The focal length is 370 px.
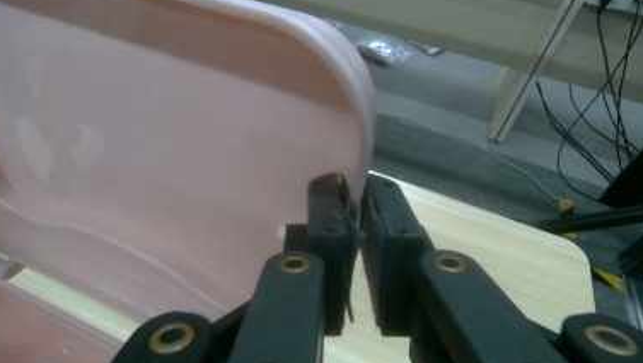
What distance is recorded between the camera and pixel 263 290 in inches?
2.43

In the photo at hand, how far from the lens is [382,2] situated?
1381 millimetres

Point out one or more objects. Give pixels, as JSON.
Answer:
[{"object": "lid", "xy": [125, 128]}]

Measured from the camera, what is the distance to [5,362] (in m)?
0.253

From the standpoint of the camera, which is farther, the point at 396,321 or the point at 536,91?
the point at 536,91

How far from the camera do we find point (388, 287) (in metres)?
0.077

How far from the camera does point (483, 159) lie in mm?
1471

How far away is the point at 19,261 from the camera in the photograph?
8.06 inches

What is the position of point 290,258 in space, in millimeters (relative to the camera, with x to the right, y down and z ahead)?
(-6, 15, 71)

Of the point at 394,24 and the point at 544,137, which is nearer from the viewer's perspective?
the point at 394,24

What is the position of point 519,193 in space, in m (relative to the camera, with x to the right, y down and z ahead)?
(0.720, 0.043, 1.357)

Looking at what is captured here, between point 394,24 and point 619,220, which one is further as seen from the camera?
point 394,24

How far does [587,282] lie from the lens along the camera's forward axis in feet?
1.250

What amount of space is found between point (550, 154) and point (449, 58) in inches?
30.83

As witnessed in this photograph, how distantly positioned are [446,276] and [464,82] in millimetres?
1992

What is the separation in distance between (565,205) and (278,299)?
1.550 metres

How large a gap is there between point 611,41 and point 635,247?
63.8 cm

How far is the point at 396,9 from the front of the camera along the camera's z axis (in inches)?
54.16
